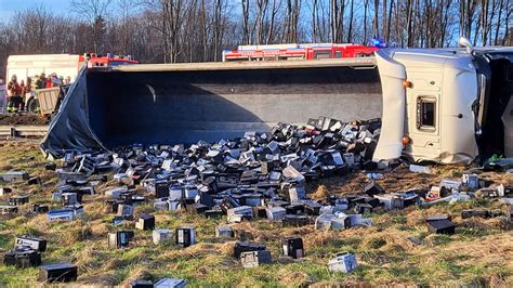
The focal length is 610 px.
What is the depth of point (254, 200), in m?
7.17
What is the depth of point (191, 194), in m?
7.41
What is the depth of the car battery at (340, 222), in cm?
576.6
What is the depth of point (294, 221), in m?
6.04
